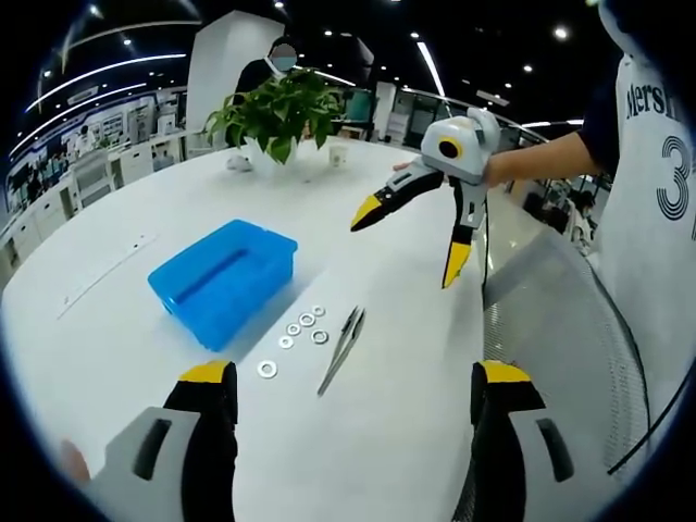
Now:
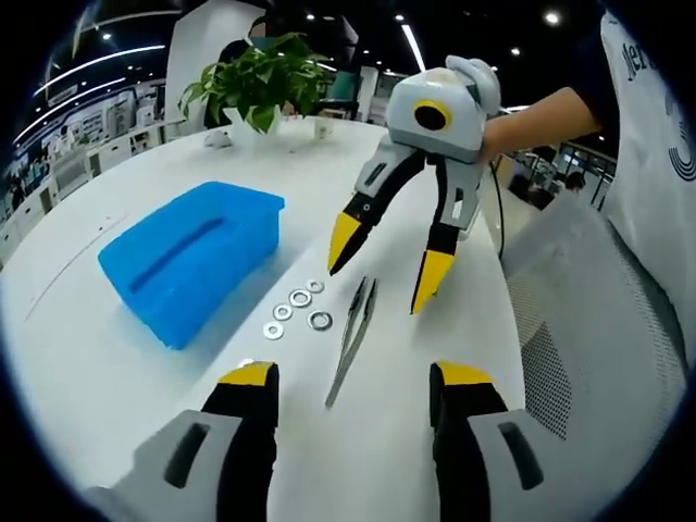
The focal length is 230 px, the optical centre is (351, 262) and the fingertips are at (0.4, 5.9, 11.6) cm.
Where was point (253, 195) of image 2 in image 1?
[273, 237]
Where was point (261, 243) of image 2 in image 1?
[278, 276]
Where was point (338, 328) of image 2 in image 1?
[332, 344]
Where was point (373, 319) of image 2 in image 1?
[359, 338]
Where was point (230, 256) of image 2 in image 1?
[254, 285]
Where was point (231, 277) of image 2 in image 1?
[255, 301]
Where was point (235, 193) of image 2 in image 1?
[258, 233]
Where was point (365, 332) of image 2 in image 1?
[352, 347]
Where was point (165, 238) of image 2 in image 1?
[201, 265]
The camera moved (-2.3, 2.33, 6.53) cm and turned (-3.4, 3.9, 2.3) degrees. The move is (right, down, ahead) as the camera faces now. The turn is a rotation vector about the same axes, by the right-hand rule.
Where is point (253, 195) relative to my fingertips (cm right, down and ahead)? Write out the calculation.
In image 1: (273, 237)
Lens distortion: too large to triangulate
Depth ~ 21.5 cm
Right of the camera ~ -10.1 cm
Down from the camera ~ -6.9 cm
Offset = (right, down, depth) - fingertips = (-10.1, -6.9, 21.5) - (0.4, 5.9, 11.6) = (-10.5, -12.8, 9.9) cm
Would closing now pinch that exact spot? no
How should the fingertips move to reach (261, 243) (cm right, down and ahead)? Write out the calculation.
In image 1: (278, 276)
Lens distortion: too large to triangulate
Depth ~ 20.1 cm
Right of the camera ~ -8.4 cm
Down from the camera ~ -1.8 cm
Offset = (right, down, depth) - fingertips = (-8.4, -1.8, 20.1) - (0.4, 5.9, 11.6) = (-8.8, -7.7, 8.5) cm
Would closing now pinch that exact spot? no
